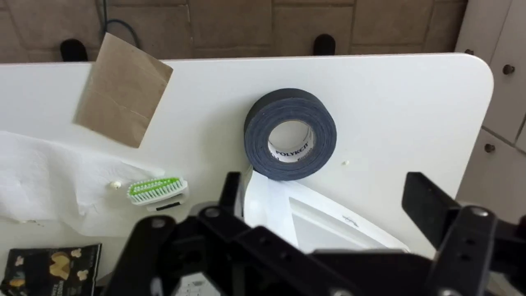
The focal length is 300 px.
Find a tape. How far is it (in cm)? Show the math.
Location: (289, 104)
Endpoints: (244, 134), (336, 134)
Span in the image = 336 - 244 = 92 px
True span ≈ 15.1 cm
Depth = focal length · true span / span in the image = 300 · 15.1 / 92 = 49.2 cm
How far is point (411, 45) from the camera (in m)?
1.28
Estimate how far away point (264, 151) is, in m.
0.50
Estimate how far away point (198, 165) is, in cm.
56.2
